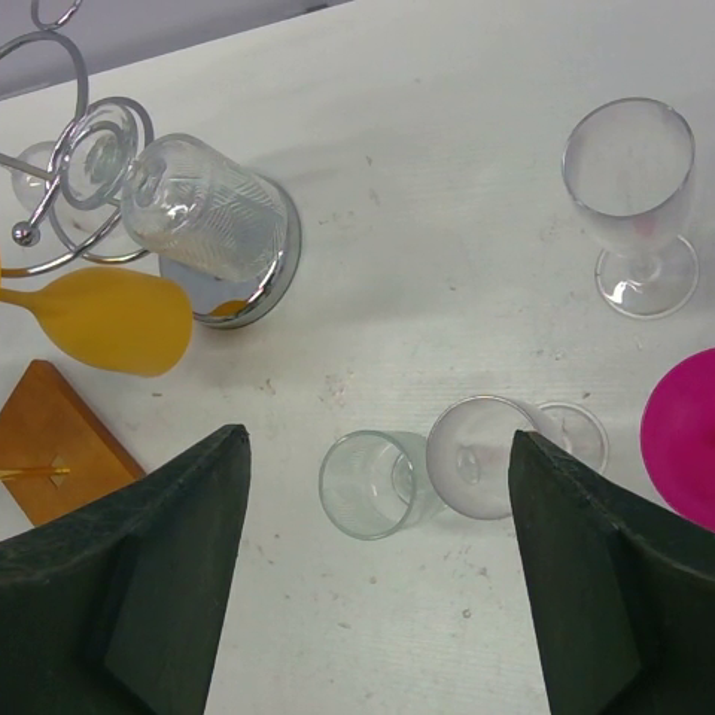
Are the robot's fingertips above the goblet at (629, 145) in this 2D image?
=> No.
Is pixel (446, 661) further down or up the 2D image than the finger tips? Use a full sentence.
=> Pixel (446, 661) is further down in the 2D image.
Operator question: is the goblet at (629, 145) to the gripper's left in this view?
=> No.
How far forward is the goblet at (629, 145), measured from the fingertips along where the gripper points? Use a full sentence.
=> Ignoring sideways offset, the goblet at (629, 145) is ahead of the fingertips along the gripper's axis by 0.158 metres.
